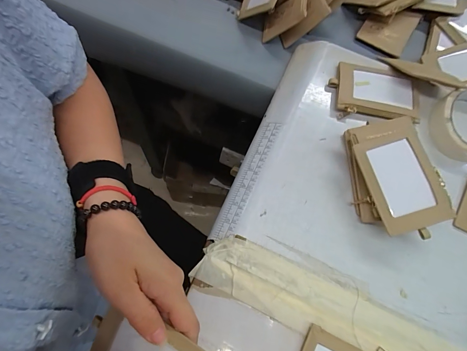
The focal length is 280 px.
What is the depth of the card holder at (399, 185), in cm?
32.1
